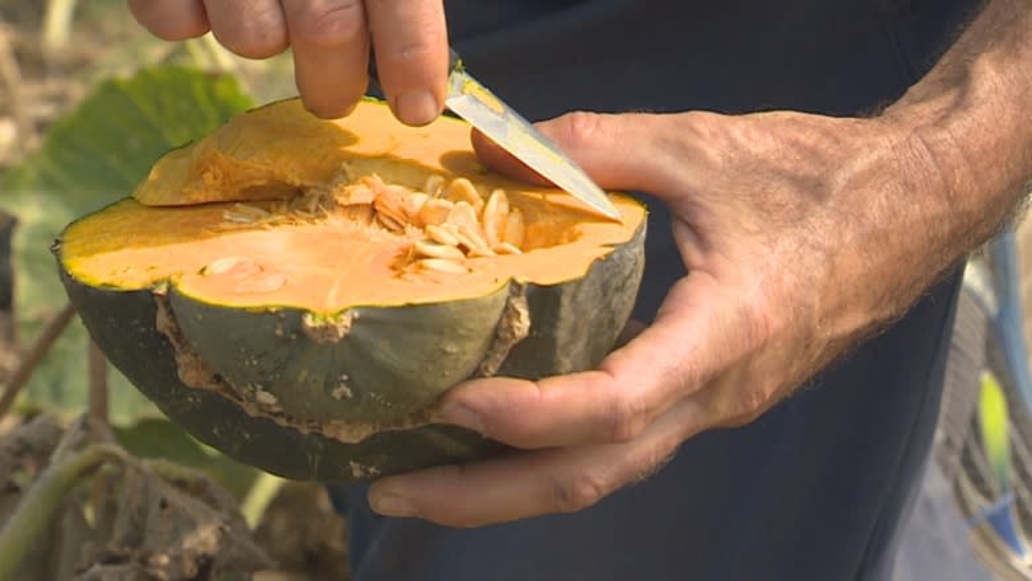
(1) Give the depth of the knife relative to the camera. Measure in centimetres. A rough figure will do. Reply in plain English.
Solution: Seen from the camera, the knife lies at a depth of 73 centimetres.
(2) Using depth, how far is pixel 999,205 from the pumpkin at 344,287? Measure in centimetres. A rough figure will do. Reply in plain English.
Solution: From pixel 999,205 to the pumpkin at 344,287 it is 26 centimetres.
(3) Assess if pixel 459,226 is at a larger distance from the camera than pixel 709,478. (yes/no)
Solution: no
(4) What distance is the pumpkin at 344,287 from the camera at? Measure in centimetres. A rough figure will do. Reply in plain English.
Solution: From the lens, the pumpkin at 344,287 is about 69 centimetres away.
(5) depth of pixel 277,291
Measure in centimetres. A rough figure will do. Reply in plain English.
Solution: Seen from the camera, pixel 277,291 lies at a depth of 69 centimetres.
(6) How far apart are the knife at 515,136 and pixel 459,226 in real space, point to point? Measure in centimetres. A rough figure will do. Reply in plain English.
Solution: Pixel 459,226 lies at a distance from the knife at 515,136 of about 3 centimetres.
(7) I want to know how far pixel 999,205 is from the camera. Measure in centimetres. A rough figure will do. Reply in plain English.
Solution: Looking through the camera, pixel 999,205 is about 83 centimetres away.
